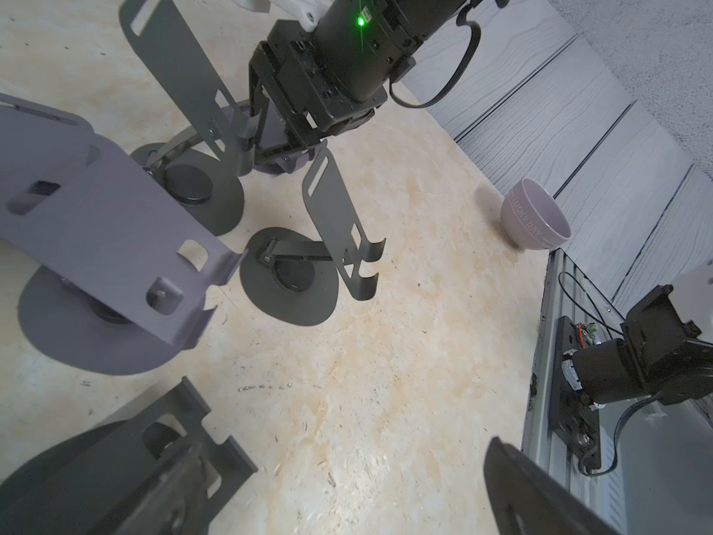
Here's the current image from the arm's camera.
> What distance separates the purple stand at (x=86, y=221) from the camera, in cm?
approximately 11.2 centimeters
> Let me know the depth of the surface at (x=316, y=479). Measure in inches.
approximately 6.8 inches
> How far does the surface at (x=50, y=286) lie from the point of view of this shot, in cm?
approximately 14.6 centimeters
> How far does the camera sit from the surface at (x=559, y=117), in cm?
approximately 55.3 centimeters
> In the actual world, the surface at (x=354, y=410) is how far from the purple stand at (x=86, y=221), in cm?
approximately 18.3 centimeters
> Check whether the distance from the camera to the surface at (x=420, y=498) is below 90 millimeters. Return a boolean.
false
